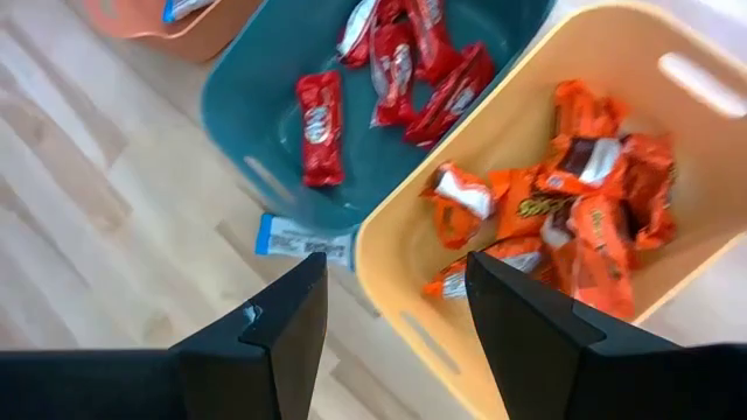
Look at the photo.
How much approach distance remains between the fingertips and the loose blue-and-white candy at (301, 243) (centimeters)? Around 16.7 centimeters
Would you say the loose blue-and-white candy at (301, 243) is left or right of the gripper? Left
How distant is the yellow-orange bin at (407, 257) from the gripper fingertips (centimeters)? Around 16.5 centimeters
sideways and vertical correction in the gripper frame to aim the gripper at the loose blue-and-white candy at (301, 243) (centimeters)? 6.4 centimeters to the left, 7.2 centimeters down
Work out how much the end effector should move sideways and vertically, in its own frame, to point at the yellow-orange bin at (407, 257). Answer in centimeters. 1.5 centimeters to the right, 7.3 centimeters down
